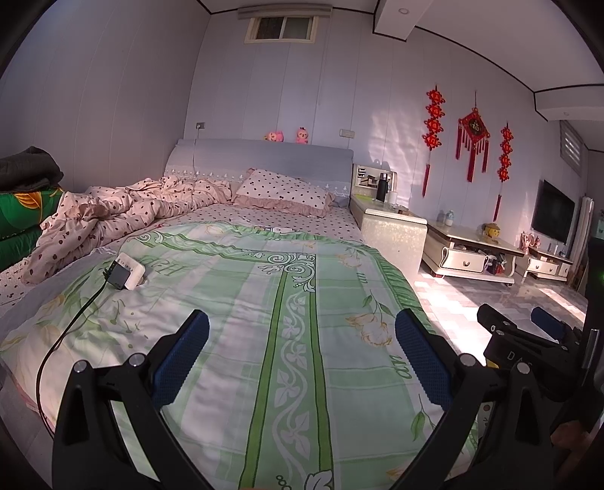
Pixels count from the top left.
Q1. Is it the case that the surface at (172,84) is closer to the camera than the green quilt near (264,309)?
A1. no

Q2. Judge whether the surface at (340,160) lies more than 300 cm away from the camera.
A2. no

Q3. Is it the surface at (322,138) or the surface at (242,376) that's closer to the camera?
A3. surface at (242,376)

